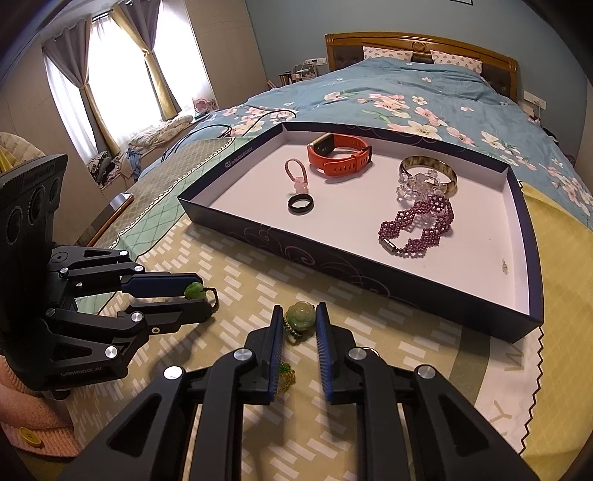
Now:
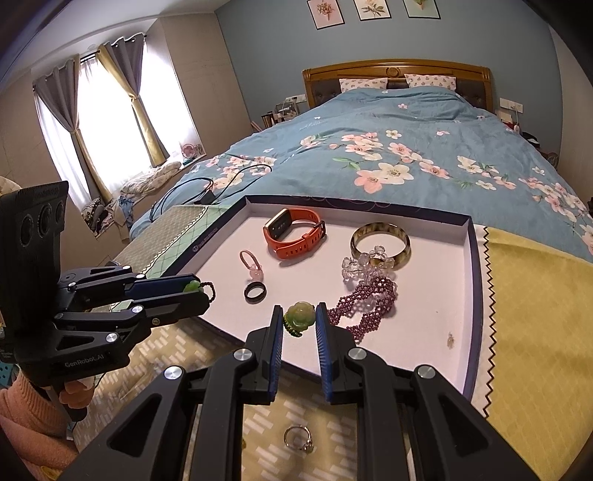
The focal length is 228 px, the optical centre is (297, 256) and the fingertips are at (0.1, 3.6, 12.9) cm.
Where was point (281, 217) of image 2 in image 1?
[325, 140]
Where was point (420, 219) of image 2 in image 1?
[464, 160]
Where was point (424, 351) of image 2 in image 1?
[483, 272]
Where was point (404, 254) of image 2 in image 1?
[453, 185]
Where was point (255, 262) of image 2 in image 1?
[303, 171]
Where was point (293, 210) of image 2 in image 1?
[337, 135]
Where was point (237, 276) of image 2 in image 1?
[278, 191]
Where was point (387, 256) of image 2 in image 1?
[440, 181]
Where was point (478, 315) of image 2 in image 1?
[530, 247]
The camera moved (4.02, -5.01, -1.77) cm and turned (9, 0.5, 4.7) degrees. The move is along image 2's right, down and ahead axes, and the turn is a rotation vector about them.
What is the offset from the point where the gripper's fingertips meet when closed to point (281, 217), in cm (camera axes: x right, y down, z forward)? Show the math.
In image 1: (325, 140)
Lens distortion: too large to triangulate
Depth by eye ≈ 27.1 cm
Right of the camera = (x - centre x) * depth / focal length = (281 - 297) * 27.1 / 228 = -1.9 cm
Down from the camera = (y - centre y) * depth / focal length = (217 - 256) * 27.1 / 228 = -4.6 cm
From the fingertips = (right, down, depth) - fingertips = (-1.9, -4.6, 27.1) - (0.1, 3.6, 12.9) = (-2.0, -8.2, 14.2) cm
Would the fingertips close on that exact spot? no
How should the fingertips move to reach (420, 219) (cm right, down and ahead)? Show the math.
In image 1: (464, 160)
Lens distortion: too large to triangulate
Depth by eye ≈ 21.6 cm
Right of the camera ≈ 13.1 cm
Down from the camera ≈ -3.9 cm
From the fingertips = (right, down, depth) - fingertips = (13.1, -3.9, 21.6) - (0.1, 3.6, 12.9) = (13.0, -7.5, 8.7) cm
Would the fingertips close on that exact spot? no
